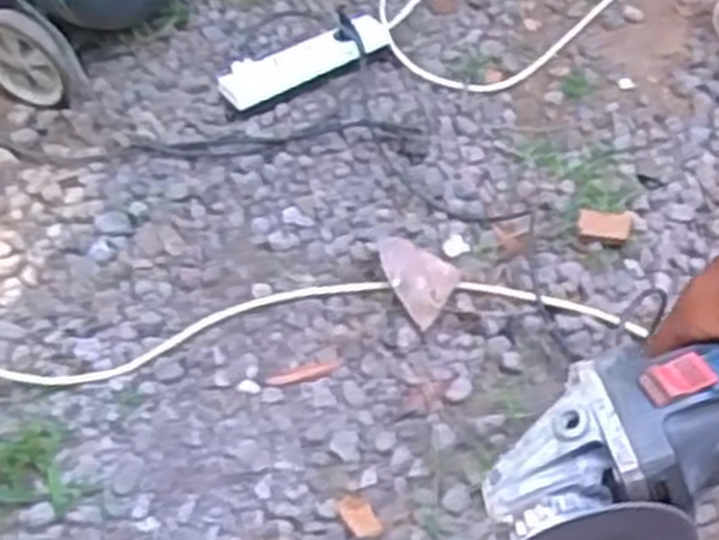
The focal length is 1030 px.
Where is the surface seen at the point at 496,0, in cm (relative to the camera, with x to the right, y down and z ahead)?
(21.0, -41.4, 153.8)

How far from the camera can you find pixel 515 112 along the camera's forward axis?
1386 millimetres

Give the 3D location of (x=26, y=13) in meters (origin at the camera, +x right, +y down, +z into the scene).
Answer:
(-0.424, -0.332, 1.362)

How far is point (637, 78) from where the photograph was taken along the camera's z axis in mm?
1416

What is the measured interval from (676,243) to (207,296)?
545 millimetres

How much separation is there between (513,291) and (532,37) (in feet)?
1.599

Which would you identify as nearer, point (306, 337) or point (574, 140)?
point (306, 337)

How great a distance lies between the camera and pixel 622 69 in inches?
56.23

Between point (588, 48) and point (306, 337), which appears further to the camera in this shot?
point (588, 48)

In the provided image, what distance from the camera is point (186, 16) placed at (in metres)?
1.499

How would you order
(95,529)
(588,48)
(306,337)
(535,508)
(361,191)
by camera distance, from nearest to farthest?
(535,508)
(95,529)
(306,337)
(361,191)
(588,48)

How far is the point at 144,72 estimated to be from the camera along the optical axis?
1433 mm

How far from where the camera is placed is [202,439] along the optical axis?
109.1 cm

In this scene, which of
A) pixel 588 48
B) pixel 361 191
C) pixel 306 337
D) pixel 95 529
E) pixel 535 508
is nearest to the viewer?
pixel 535 508

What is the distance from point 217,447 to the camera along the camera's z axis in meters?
1.084

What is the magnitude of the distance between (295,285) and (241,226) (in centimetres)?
11.4

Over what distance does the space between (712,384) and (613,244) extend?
811 millimetres

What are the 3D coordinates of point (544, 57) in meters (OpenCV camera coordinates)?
(0.268, -0.308, 1.451)

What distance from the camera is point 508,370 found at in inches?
43.54

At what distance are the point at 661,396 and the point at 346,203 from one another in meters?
0.880

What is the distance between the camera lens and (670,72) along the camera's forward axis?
1408mm

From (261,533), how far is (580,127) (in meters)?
0.668
